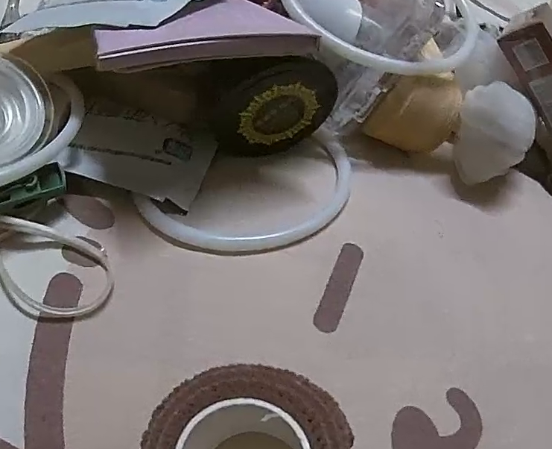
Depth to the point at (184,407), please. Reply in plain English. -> The z-distance from the camera to the point at (184,407) is 8.8 cm.
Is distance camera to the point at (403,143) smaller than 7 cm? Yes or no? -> No
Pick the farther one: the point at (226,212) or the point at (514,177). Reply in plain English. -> Of the point at (226,212) and the point at (514,177), the more distant from the viewpoint is the point at (514,177).
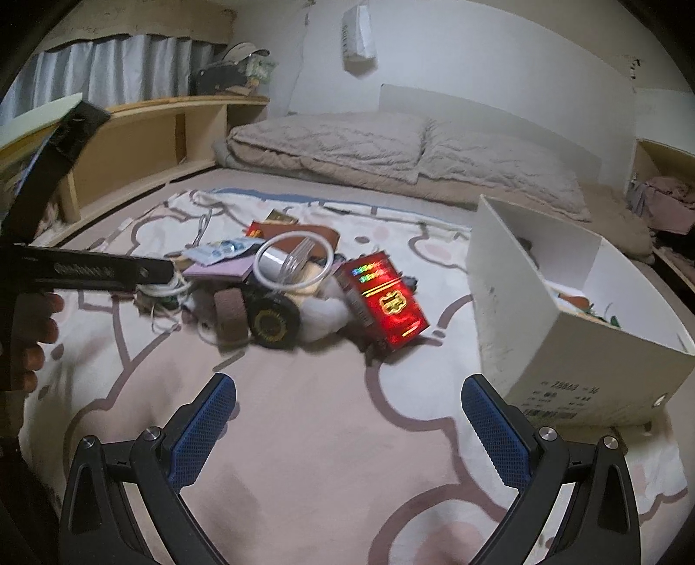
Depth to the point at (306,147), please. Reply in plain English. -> The z-distance from the camera to the point at (306,147) is 78.5 cm.
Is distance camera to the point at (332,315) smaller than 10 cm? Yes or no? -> No
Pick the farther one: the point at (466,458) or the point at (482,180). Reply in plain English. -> Of the point at (466,458) and the point at (482,180), the more distant from the viewpoint is the point at (482,180).
